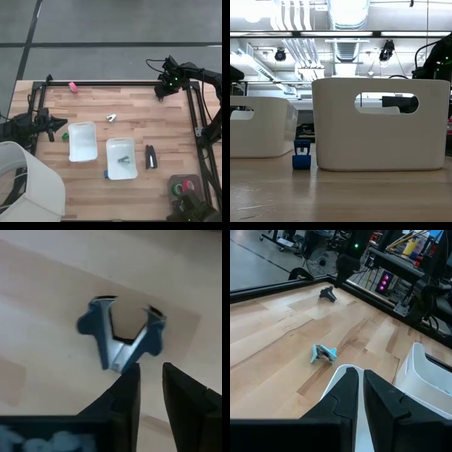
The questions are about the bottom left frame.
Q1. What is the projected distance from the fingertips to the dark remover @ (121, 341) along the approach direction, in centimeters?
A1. 3.1 cm

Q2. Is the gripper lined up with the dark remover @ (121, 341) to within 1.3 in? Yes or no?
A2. yes

